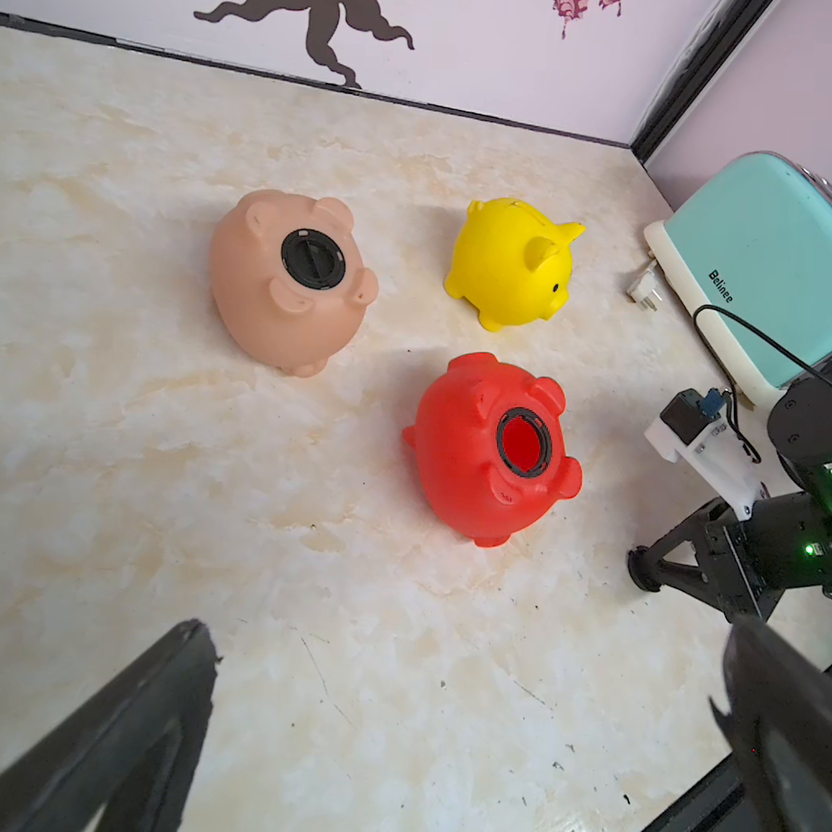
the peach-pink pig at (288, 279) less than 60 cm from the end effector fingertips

Yes.

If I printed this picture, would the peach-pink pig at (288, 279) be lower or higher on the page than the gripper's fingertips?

Higher.

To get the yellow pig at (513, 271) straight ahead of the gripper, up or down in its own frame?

Down.

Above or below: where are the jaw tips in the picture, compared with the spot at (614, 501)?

Below.

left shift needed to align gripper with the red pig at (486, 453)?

No.

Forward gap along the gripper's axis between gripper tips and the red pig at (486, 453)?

20.5 cm.

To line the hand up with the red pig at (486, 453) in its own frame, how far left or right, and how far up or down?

1.5 cm right; 11.5 cm down.

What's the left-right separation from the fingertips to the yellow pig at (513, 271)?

4.5 cm right.

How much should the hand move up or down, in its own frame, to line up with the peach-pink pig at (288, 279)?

2.8 cm down.

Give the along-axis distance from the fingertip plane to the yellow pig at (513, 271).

38.7 cm.

